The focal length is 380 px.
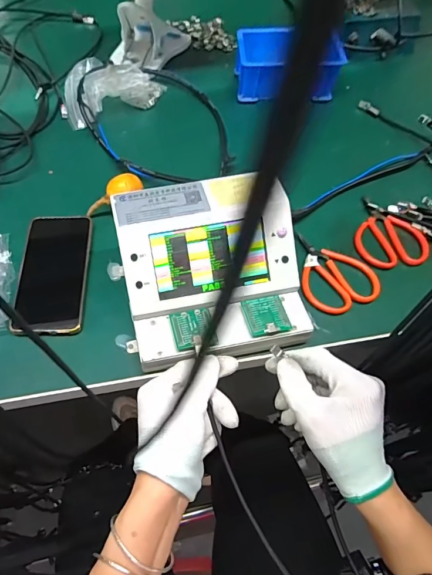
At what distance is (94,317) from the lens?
0.414 m

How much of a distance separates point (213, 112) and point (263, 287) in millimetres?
337

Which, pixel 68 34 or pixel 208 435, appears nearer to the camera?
pixel 208 435

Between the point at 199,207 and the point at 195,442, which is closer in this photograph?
the point at 195,442

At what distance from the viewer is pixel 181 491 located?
0.269m

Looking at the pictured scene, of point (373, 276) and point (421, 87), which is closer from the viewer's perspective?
point (373, 276)

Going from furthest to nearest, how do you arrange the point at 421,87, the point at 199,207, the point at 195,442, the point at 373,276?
the point at 421,87, the point at 373,276, the point at 199,207, the point at 195,442

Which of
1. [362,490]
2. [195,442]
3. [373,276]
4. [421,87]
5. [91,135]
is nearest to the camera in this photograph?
[195,442]

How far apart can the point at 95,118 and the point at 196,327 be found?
382 millimetres

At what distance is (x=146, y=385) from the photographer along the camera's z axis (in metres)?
0.329

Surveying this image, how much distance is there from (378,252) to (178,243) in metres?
0.238

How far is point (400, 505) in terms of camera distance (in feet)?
1.018

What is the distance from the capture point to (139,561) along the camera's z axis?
23.9cm

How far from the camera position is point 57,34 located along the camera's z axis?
0.717 m

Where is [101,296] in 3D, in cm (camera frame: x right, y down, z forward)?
(-13.3, 1.4, 42.4)

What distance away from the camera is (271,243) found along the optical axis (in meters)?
0.397

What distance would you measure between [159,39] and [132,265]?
46.6 cm

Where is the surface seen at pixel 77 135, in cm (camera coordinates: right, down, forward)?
(-20.1, -20.7, 56.2)

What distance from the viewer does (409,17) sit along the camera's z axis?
71.2 centimetres

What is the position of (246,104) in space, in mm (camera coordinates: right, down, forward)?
(37, -264, 645)

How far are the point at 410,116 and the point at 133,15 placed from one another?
1.411 feet

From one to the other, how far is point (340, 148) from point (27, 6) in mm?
632

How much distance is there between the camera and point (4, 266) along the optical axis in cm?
41.8
